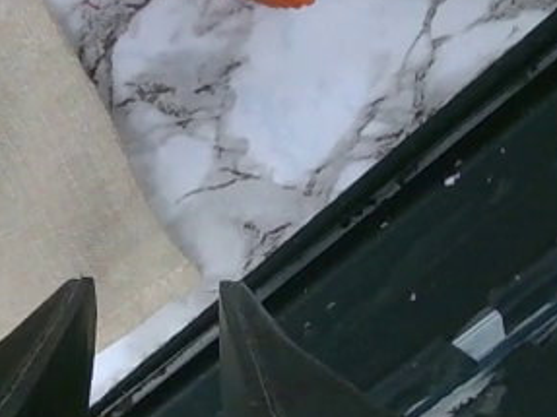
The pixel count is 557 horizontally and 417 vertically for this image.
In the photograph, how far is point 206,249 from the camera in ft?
0.661

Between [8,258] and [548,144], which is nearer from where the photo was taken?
[8,258]

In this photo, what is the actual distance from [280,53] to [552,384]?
0.460 feet

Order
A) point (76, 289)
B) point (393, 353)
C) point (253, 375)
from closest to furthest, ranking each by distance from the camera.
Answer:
1. point (253, 375)
2. point (76, 289)
3. point (393, 353)

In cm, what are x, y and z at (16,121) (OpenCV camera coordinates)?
(-6.2, -2.1, 17.3)

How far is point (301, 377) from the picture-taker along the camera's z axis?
96 mm

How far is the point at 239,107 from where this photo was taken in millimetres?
186

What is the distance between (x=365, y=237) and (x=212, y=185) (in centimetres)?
4.7

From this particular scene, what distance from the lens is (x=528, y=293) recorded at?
234 millimetres

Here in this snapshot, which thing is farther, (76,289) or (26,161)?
(26,161)

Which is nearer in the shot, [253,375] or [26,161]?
[253,375]

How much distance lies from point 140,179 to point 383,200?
6.6 centimetres

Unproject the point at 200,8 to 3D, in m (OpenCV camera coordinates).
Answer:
(-0.018, -0.046, 0.173)

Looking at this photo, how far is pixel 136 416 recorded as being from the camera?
22.3 cm

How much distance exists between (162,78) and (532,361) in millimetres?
144

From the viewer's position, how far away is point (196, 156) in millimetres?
189

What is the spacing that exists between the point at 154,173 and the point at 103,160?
0.013m

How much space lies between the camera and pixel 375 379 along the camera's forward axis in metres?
0.236

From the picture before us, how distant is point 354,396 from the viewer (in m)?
0.092

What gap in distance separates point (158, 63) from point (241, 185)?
39 millimetres

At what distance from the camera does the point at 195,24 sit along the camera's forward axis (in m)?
0.174

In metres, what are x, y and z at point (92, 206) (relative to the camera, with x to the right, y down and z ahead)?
(-0.047, -0.001, 0.187)

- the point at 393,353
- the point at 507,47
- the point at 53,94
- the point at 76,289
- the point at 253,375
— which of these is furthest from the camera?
the point at 393,353
